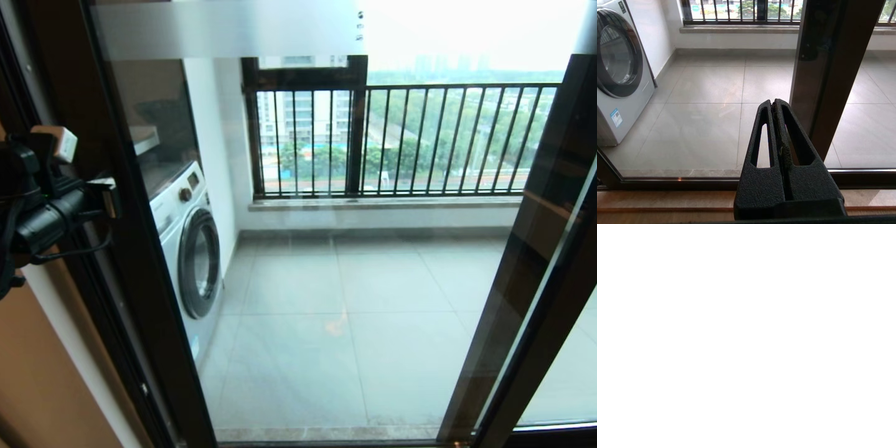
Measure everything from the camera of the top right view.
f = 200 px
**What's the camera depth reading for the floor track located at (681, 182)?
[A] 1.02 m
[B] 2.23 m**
[A]

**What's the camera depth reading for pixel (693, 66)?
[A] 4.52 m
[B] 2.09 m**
[B]

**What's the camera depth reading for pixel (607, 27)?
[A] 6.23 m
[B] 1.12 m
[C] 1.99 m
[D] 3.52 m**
[B]

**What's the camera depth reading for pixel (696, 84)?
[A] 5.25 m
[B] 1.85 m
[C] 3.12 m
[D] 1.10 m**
[B]

